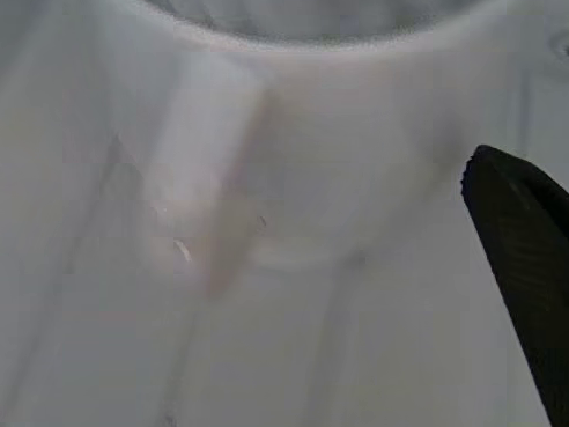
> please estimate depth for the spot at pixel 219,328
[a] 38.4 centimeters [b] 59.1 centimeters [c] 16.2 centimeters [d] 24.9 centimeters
c
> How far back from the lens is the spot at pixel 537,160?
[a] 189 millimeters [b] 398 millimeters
a
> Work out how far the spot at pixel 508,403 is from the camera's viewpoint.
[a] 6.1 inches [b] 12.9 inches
a
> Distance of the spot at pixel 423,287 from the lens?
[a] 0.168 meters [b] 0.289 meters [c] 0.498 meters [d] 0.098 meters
a
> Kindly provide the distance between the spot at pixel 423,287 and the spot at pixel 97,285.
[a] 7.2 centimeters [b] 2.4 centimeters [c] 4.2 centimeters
a
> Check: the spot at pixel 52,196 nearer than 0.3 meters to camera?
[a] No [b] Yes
b
